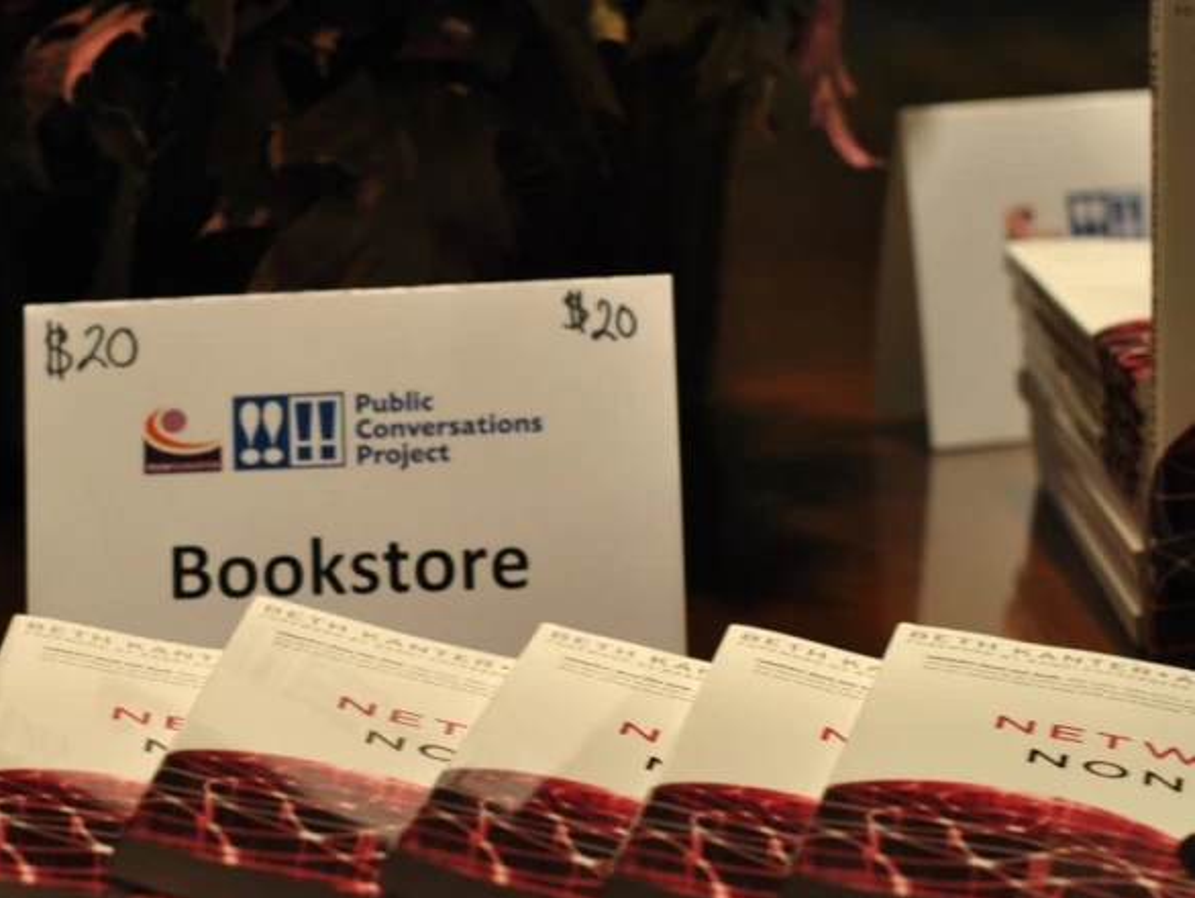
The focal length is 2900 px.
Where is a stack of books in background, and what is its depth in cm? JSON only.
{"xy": [1089, 398], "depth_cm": 113.0}
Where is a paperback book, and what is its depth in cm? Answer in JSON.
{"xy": [755, 839], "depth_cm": 82.0}
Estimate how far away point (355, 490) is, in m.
1.000
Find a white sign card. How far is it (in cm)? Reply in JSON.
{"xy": [361, 462], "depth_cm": 100.1}
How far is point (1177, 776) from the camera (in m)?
0.843
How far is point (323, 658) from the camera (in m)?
0.909
